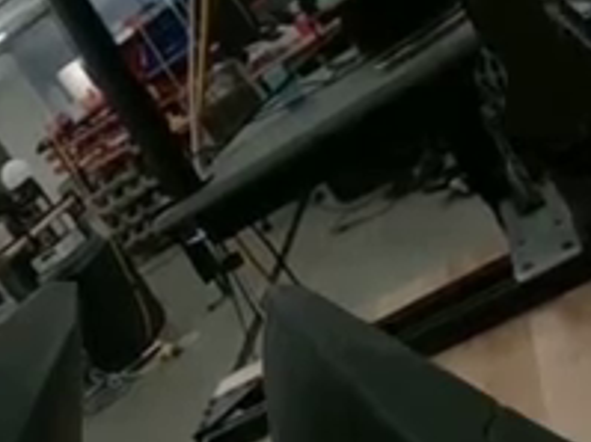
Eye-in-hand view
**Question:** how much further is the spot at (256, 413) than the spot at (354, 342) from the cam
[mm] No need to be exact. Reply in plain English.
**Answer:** The front-to-back separation from the spot at (354, 342) back to the spot at (256, 413) is 773 millimeters.

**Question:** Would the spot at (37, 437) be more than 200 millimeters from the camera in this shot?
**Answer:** No

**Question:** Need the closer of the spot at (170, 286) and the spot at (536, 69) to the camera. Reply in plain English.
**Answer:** Between the spot at (170, 286) and the spot at (536, 69), the one closer to the camera is the spot at (536, 69).

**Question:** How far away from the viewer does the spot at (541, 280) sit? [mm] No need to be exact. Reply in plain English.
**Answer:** The estimated depth of the spot at (541, 280) from the camera is 783 millimeters.

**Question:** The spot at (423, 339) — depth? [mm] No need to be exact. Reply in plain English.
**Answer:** The picture puts the spot at (423, 339) at a depth of 806 millimeters.

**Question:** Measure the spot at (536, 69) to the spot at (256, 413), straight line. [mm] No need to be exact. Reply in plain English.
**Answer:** The segment joining the spot at (536, 69) and the spot at (256, 413) has a length of 375 millimeters.

